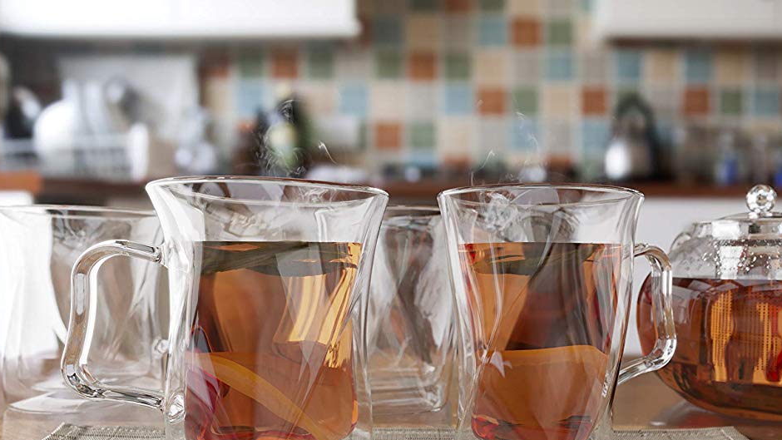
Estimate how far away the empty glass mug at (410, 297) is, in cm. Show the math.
Opposite edges: (410, 206), (410, 411)
True size ≈ 13.5 cm
Apparent size = 411 − 206 = 205 px
Focal length ≈ 880 px
Distance from the camera = focal length × true size / apparent size = 880 × 13.5 / 205 = 58.0 cm
